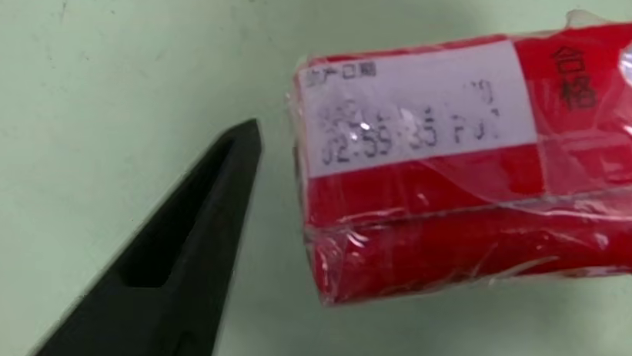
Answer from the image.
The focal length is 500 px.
Checking: how far is the red carton at (503, 162) from my camera right now (m)? Digits only.
0.051
Checking: how far is the spot at (89, 199) from my camera right now (m)? Digits only.
0.156
Checking: how far is the spot at (18, 125) from my camera right now (m)? Digits only.
0.160
Checking: how far is the spot at (78, 173) from my camera right now (m)? Digits only.
0.157
Checking: how far is the spot at (566, 207) from my camera right now (m)? Digits only.
0.050
Checking: how far is the spot at (270, 135) from my camera right now (m)? Digits only.
0.149
So how far away from us is the spot at (272, 143) in this picture (m)? Digits only.
0.149
What's the depth to the spot at (272, 332) (m)? Digits only.
0.145
